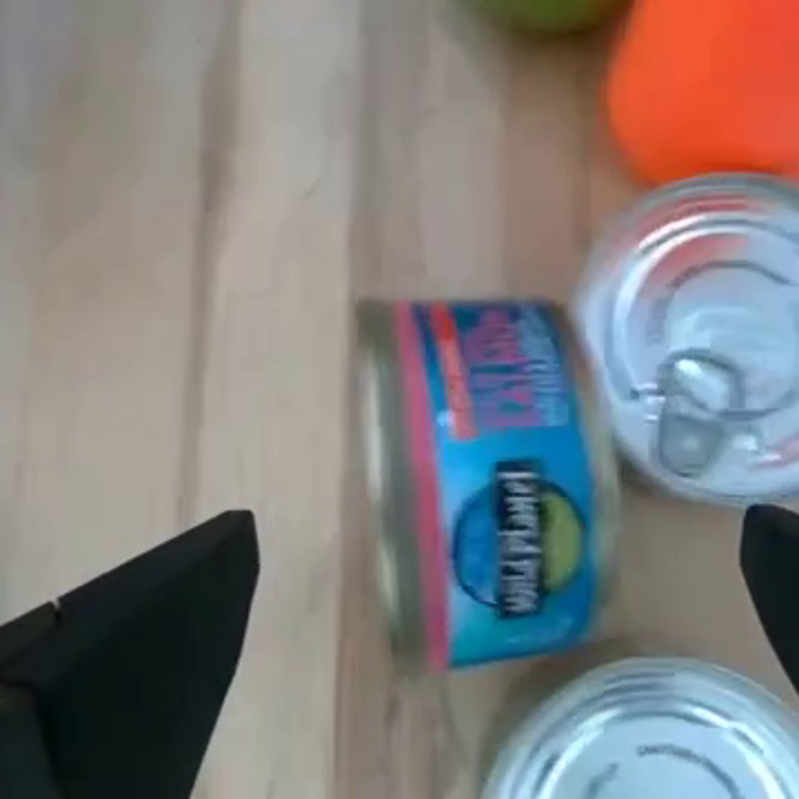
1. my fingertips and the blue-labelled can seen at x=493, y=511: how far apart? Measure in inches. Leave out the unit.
1.3
